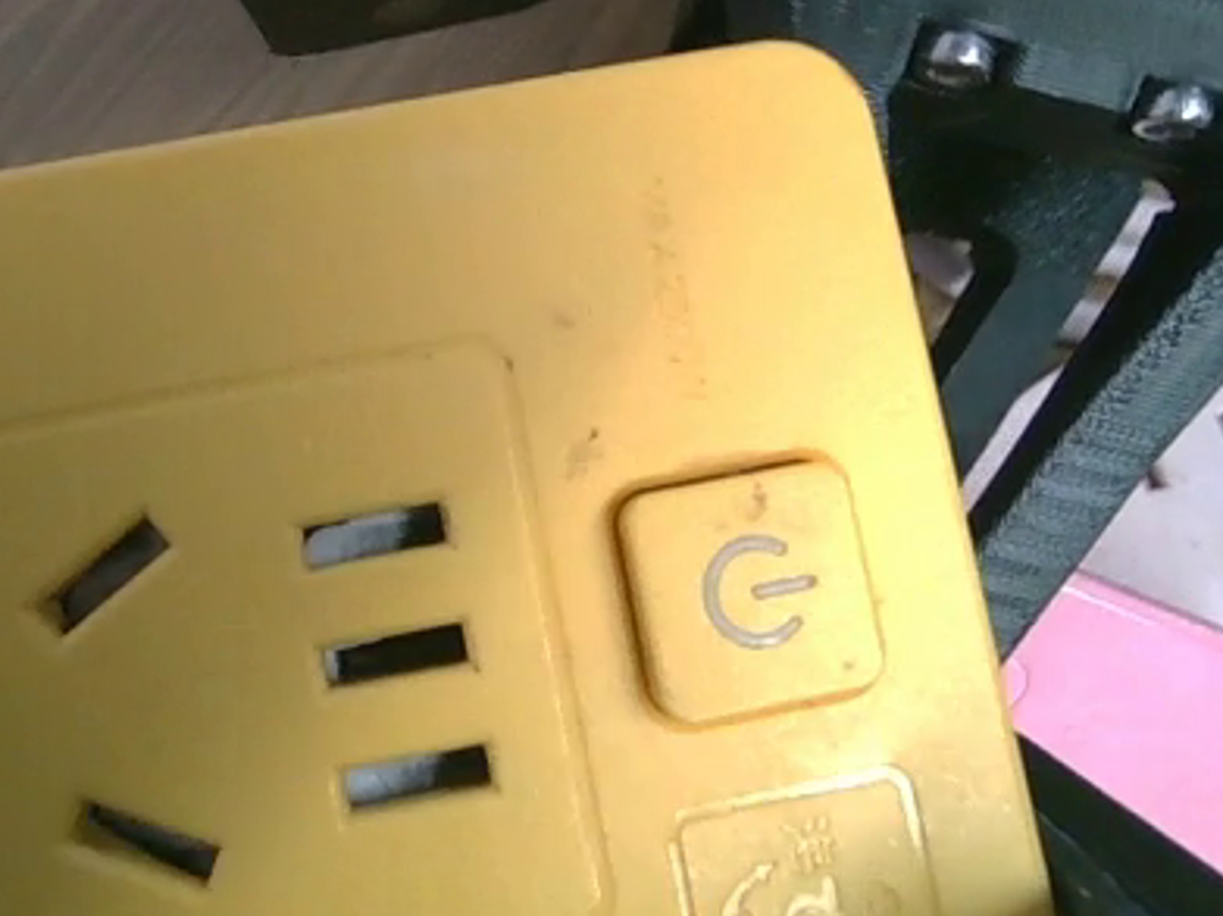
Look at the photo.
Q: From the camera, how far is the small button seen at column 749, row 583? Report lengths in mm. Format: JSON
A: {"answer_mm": 65}
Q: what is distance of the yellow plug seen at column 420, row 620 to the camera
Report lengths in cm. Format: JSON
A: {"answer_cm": 6}
